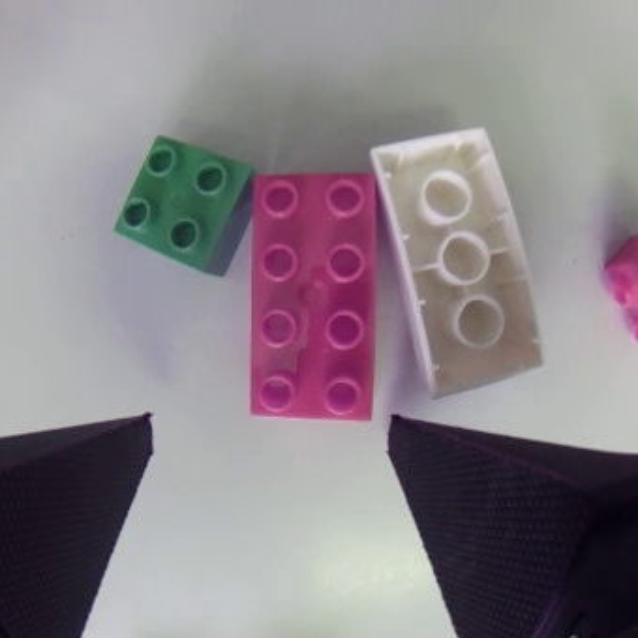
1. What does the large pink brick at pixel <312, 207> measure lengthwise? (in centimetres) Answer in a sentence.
The longest measurement of the large pink brick at pixel <312, 207> is around 6 centimetres.
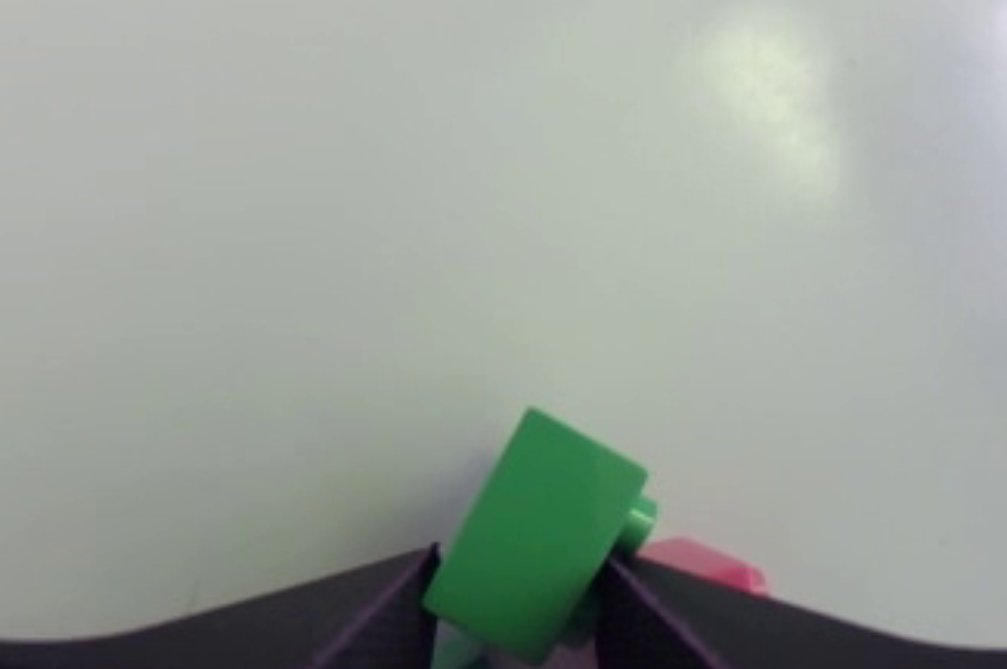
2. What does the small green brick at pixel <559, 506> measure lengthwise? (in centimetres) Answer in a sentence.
The longest measurement of the small green brick at pixel <559, 506> is around 3 centimetres.
